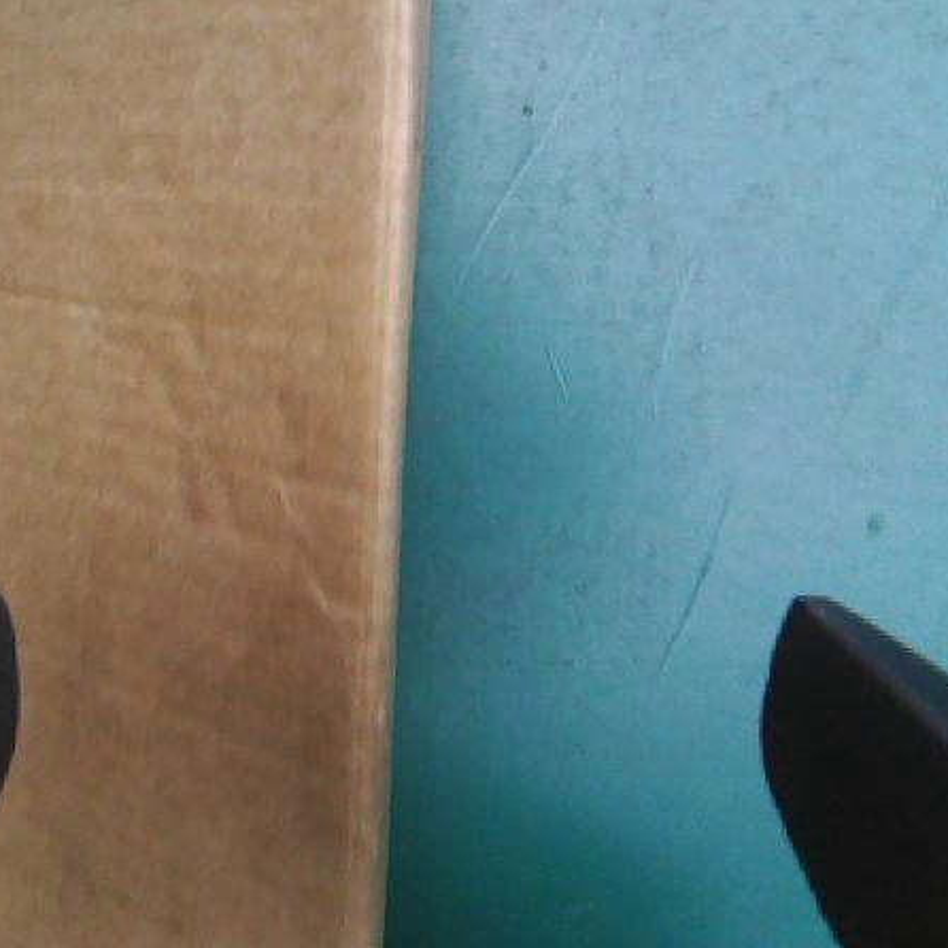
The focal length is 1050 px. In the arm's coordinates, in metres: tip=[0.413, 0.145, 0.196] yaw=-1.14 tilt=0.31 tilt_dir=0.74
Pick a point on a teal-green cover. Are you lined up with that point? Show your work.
Teal-green cover: pixel (683, 353)
Where the gripper would land: (393, 659)
Error right in the image ≈ 0.053 m
Error up in the image ≈ 0.034 m
Image right, in the arm's axes = (cos(yaw), sin(yaw)) = (cos(-1.14), sin(-1.14)) = (0.418, -0.909)
Image up, in the arm's axes = (-sin(yaw), cos(yaw)) = (0.909, 0.418)
Move = error right × image right + error up × image up = 0.053 × (0.418, -0.909) + 0.034 × (0.909, 0.418) = (0.053, -0.034) m
Target = tip + move = (0.413, 0.145) + (0.053, -0.034) = (0.466, 0.111) m
Distance to move = √(0.053² + (-0.034)²) = 0.063 m
Lined up (within 0.02 m)? 0.063 ≥ 0.02, so no
